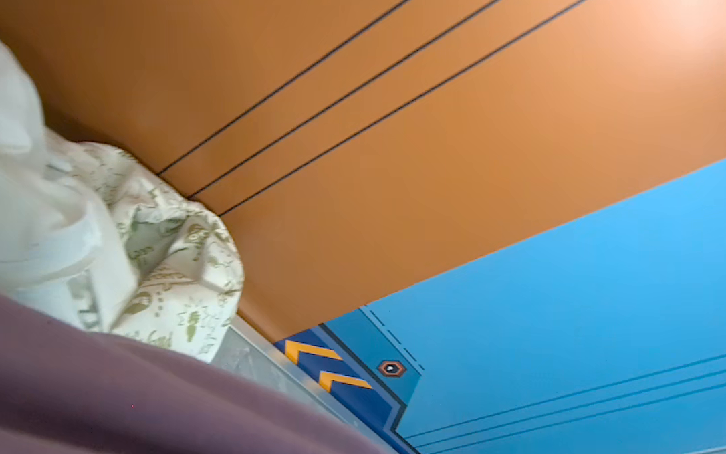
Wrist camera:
Find the depth of the point at (380, 279).
Answer:
About 22.8 inches
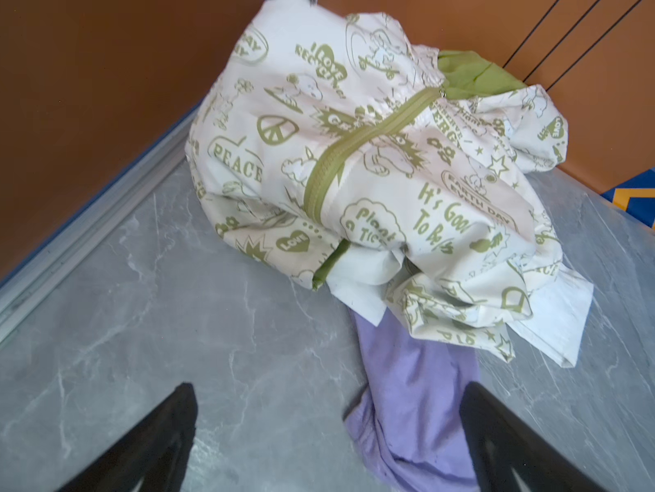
Find the depth of the lavender cloth at pixel (415, 392).
Answer:
About 9.7 inches
